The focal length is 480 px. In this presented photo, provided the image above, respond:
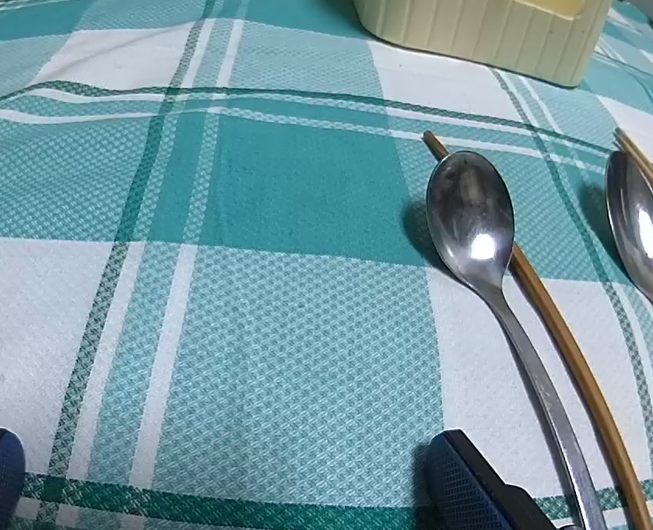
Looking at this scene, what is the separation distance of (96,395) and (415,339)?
89 mm

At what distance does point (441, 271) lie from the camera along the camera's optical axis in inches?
6.12

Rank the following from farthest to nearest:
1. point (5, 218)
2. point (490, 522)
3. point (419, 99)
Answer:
1. point (419, 99)
2. point (5, 218)
3. point (490, 522)

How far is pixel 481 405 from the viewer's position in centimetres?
12.6

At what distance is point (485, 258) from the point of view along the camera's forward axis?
0.486ft

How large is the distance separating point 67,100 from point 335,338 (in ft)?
0.532

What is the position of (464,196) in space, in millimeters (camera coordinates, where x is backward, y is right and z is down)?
(-149, 45, -22)

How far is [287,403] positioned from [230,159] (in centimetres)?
9.6

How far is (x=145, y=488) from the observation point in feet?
0.315

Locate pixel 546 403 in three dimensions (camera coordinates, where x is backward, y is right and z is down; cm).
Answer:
(-12.8, 6.7, 3.9)

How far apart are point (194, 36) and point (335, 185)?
5.44 inches

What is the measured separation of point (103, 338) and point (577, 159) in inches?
8.98

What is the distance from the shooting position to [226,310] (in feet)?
0.431

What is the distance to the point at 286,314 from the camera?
0.440 ft

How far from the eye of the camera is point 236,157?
0.572ft

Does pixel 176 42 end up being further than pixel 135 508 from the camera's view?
Yes

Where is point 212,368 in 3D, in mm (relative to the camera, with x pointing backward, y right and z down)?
(-119, -29, 27)

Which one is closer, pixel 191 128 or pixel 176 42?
pixel 191 128

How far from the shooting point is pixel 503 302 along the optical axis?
0.149m

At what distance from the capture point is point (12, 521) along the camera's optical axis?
3.23 inches

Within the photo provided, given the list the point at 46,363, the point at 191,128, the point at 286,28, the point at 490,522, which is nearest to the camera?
the point at 490,522

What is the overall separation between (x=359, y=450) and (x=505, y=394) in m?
0.048

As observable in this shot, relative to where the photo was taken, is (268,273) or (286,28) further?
(286,28)
